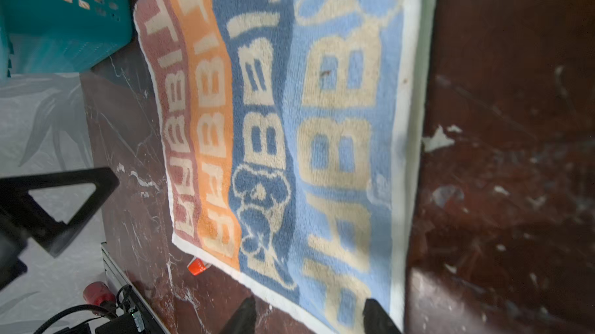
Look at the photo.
**Question:** Which is closest to the gripper fingers — the striped towel near (280, 66) or the teal basket near (66, 27)?
A: the teal basket B: the striped towel
**Answer:** B

